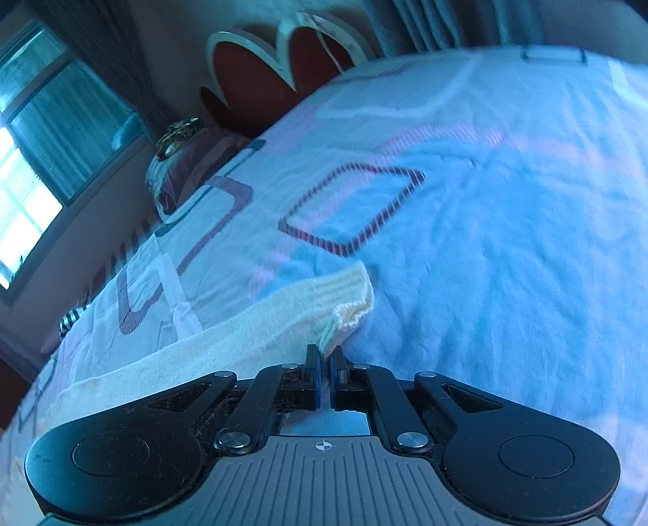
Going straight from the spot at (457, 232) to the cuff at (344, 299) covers 86 mm.
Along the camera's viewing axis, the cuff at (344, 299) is 189 mm out.
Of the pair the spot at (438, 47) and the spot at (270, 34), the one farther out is the spot at (270, 34).
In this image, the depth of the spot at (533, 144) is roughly 194 mm.
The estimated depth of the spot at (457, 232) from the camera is 183 mm.
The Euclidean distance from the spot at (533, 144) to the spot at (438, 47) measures 460 mm.
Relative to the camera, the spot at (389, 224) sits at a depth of 217 mm.
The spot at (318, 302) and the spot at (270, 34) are 1156 mm apart.
